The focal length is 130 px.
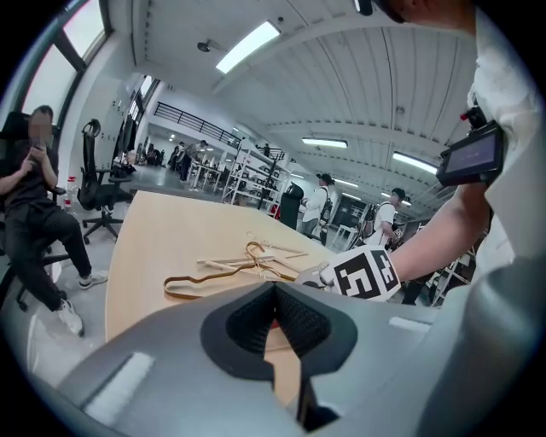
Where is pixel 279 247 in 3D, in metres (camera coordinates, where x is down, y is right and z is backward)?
(0.135, 0.030, -0.578)

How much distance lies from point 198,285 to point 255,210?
1.060 metres

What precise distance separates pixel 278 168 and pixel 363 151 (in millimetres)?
2611

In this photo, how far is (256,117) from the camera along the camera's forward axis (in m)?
3.216

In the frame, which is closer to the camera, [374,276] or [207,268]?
[374,276]

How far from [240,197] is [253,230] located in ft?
10.522

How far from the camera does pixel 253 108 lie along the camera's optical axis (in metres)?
2.791

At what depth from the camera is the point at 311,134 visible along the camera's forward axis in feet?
9.768

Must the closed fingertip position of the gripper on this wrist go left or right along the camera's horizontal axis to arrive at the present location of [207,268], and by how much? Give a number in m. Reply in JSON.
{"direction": "left", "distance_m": 0.172}

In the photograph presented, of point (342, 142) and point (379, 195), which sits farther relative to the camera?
point (379, 195)

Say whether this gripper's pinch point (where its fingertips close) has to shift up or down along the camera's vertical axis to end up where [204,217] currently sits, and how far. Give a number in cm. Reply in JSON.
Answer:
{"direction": "up", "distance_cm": 5.5}

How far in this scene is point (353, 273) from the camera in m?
0.136

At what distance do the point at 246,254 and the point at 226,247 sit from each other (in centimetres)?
7.9

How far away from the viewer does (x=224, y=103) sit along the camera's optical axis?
2595 millimetres

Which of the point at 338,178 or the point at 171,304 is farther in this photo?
the point at 338,178

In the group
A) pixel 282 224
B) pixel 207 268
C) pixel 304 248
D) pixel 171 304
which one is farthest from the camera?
pixel 282 224

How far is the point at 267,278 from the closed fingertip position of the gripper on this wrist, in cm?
23.7

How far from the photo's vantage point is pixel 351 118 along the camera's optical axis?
188.9cm

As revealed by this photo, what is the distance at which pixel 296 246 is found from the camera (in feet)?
2.255

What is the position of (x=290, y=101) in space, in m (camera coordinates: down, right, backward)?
(-2.379, 0.359, -2.099)

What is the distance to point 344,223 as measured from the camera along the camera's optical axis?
4588 mm

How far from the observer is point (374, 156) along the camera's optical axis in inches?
106.80

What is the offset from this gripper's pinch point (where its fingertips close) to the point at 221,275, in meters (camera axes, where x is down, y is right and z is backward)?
(0.076, -0.123, -0.154)

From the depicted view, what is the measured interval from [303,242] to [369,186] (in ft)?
16.296

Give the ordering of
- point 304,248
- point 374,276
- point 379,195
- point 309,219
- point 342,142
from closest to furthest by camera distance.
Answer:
point 374,276 → point 304,248 → point 309,219 → point 342,142 → point 379,195

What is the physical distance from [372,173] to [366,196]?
1.100m

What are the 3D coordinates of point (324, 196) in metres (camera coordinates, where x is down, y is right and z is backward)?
(-0.331, 0.822, -1.961)
